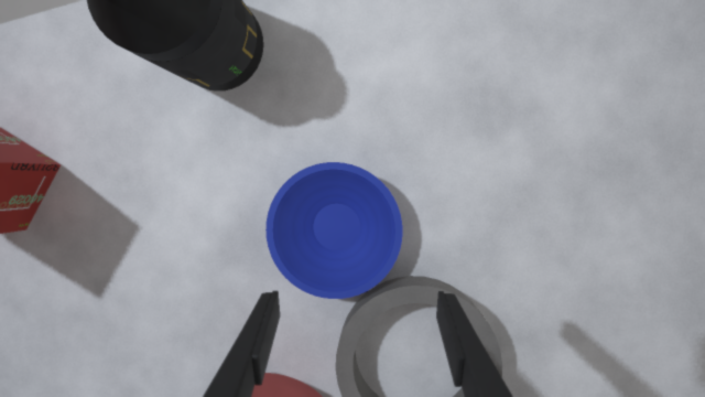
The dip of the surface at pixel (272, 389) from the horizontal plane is 90 deg.
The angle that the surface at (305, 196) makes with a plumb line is 49 deg.
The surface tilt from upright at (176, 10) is 35 deg.
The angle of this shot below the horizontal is 85 deg.
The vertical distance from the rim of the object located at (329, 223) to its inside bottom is 0.8 inches.
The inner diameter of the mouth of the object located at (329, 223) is 2.8 inches.
